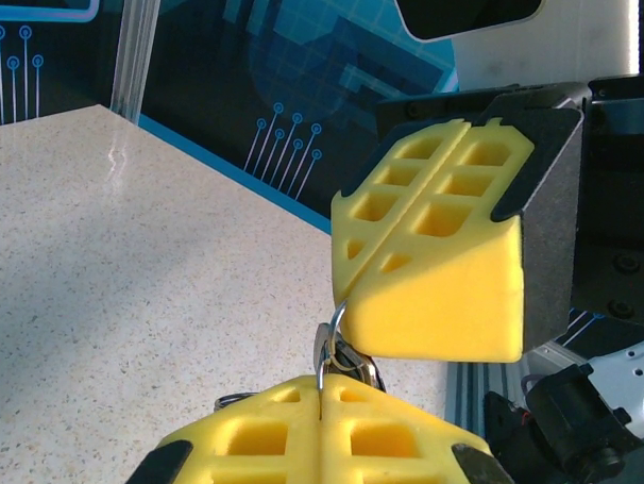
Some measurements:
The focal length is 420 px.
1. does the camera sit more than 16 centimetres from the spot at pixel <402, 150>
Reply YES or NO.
NO
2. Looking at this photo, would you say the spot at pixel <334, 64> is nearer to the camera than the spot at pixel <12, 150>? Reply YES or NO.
NO
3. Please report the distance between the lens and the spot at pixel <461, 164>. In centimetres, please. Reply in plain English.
Around 10.2 centimetres.
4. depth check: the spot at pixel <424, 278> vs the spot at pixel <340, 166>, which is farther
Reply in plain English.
The spot at pixel <340, 166> lies farther out.
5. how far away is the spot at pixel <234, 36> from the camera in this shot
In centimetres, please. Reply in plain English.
66.5 centimetres, roughly.
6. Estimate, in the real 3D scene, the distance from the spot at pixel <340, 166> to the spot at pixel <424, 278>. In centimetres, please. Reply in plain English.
Looks like 63.8 centimetres.
